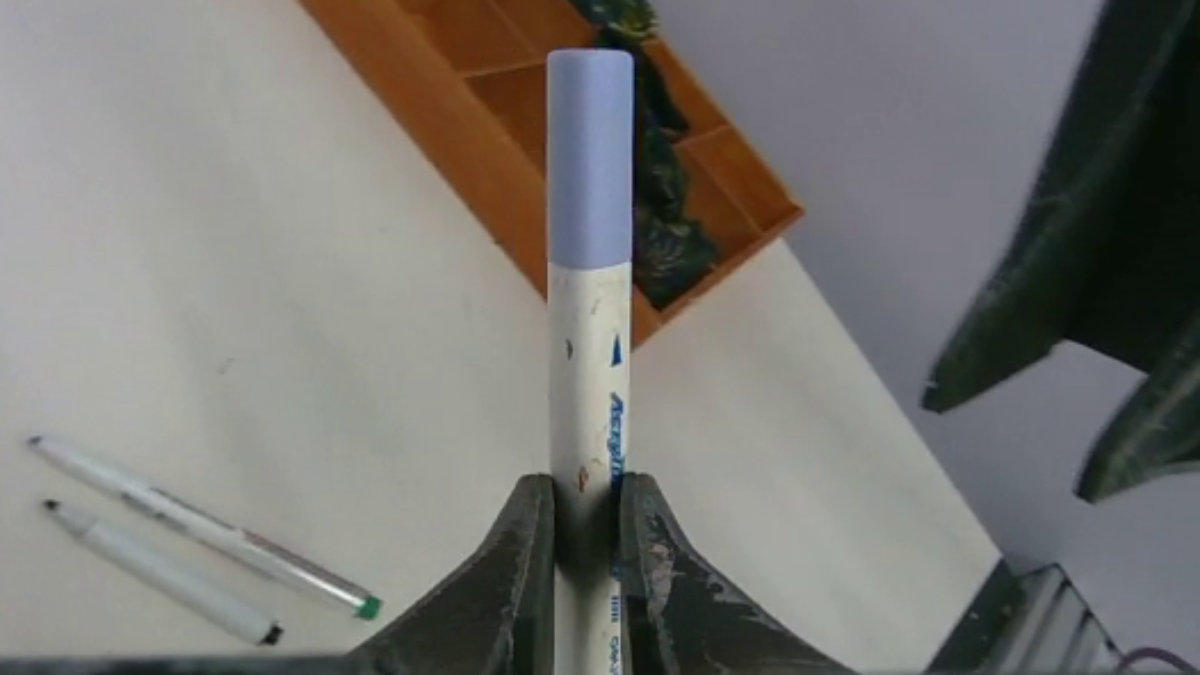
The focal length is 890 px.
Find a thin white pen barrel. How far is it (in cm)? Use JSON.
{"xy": [592, 83], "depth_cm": 12.2}
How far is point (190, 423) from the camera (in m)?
0.330
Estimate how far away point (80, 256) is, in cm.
33.8
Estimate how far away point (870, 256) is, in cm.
77.4
